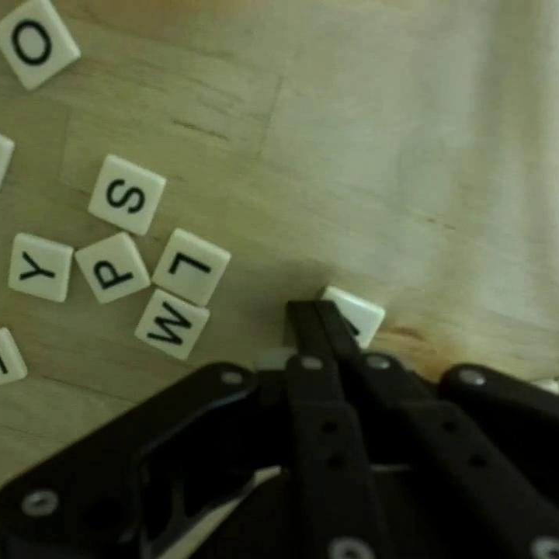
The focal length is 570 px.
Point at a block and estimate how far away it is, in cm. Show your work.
Pixel: (126, 195)
Edges: (96, 182), (156, 207)
Size in pixels = sqrt((156 - 96)^2 + (207 - 182)^2) = 65 px
Real size: about 1.9 cm
Distance = focal length * real size / size in pixels = 570 * 1.9 / 65 = 16.7 cm
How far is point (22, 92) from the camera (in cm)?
16.5
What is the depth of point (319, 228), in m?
0.166
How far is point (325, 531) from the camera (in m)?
0.071
